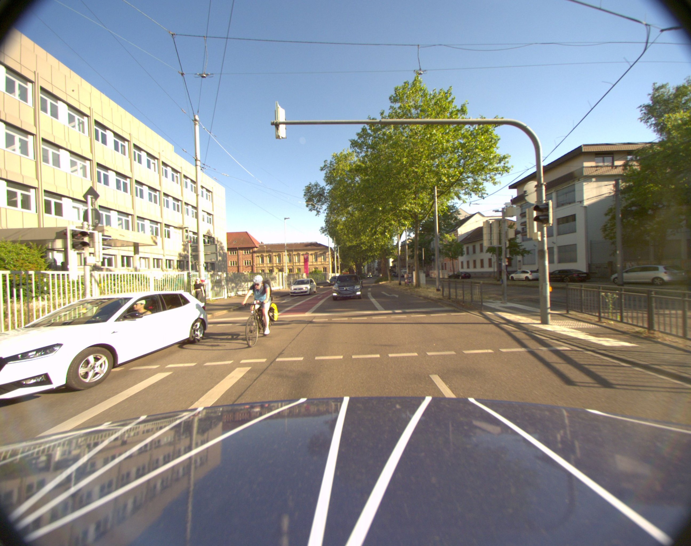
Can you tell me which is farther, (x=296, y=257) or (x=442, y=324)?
(x=296, y=257)

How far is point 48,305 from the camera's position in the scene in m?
9.24

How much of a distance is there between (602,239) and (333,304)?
35120 millimetres

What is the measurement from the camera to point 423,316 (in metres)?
8.91

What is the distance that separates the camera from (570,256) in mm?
30886

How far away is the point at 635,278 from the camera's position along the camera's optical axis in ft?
64.7

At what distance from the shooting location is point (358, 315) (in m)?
9.80

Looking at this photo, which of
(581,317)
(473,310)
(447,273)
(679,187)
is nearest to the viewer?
(581,317)

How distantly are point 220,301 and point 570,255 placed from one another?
4013 centimetres

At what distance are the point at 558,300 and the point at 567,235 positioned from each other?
2664 centimetres

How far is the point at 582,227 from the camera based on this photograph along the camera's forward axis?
1147 inches

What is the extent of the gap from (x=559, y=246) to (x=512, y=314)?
33.7m

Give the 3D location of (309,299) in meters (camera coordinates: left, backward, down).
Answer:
(2.64, -17.37, 1.73)

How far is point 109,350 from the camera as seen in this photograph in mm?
4049

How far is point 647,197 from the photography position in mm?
17143

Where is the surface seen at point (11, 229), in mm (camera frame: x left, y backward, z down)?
(26758, -19330, -3666)

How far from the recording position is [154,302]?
17.6 ft

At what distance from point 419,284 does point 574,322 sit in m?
12.2

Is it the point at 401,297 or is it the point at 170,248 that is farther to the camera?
the point at 170,248

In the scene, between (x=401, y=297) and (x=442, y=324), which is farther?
(x=401, y=297)

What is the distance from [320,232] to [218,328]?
35405 millimetres

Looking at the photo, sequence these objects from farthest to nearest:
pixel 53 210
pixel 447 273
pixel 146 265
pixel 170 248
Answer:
pixel 447 273 → pixel 170 248 → pixel 146 265 → pixel 53 210

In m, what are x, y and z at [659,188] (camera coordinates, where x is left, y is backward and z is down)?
(-20.88, -16.20, -5.83)
